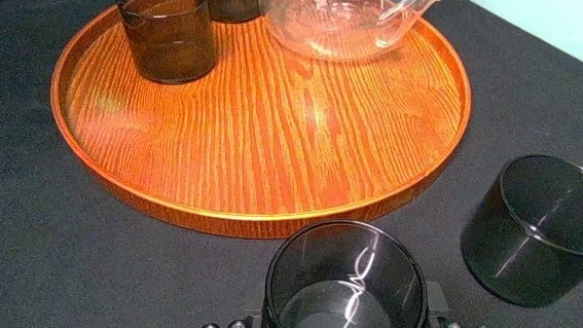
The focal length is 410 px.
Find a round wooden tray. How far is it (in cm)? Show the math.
Location: (266, 126)
Edges: (56, 117), (463, 134)
Apparent span = sqrt((463 - 56)^2 + (134 - 117)^2) = 407 px
True span: about 28.2 cm
Depth = focal length * true span / apparent span = 410 * 28.2 / 407 = 28.4 cm
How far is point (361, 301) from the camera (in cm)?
20.2
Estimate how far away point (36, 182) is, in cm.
25.4
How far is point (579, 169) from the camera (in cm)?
22.5
